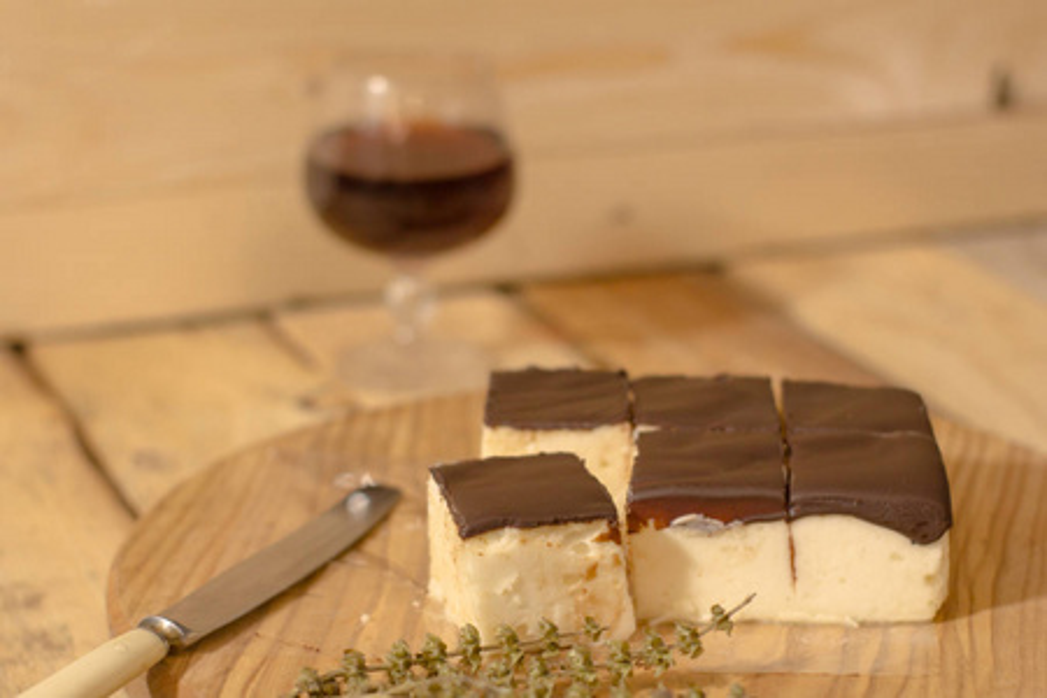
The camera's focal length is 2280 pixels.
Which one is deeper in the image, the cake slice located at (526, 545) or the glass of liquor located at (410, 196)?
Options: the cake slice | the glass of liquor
the glass of liquor
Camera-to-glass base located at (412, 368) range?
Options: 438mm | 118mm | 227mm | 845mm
845mm
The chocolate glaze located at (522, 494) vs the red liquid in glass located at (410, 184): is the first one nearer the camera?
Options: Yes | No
Yes
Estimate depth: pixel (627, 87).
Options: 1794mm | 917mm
917mm
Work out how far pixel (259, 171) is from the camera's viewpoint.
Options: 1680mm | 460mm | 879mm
879mm
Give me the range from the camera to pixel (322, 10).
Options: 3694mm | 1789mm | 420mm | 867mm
867mm
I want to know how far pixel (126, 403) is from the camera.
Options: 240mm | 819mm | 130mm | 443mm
819mm
